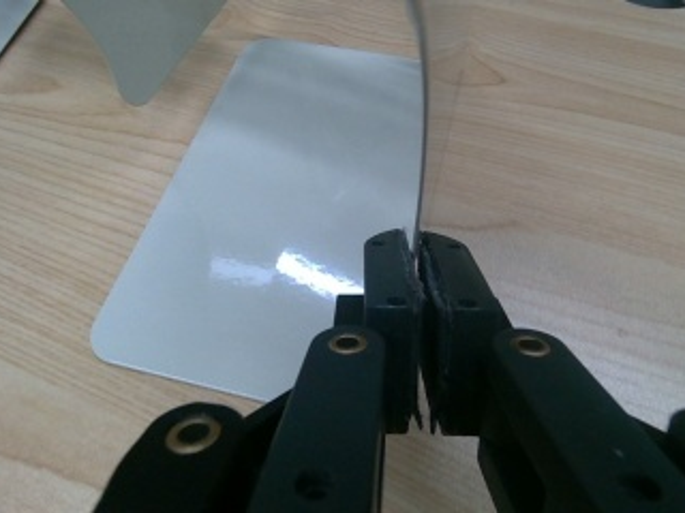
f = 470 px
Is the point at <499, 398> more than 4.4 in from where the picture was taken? no
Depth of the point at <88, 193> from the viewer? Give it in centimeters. 16.1 cm
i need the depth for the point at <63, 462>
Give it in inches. 4.7 in
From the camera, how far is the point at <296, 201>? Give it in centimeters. 15.2 cm
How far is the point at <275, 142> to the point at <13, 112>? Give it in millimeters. 103 mm
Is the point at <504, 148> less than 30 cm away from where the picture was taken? yes
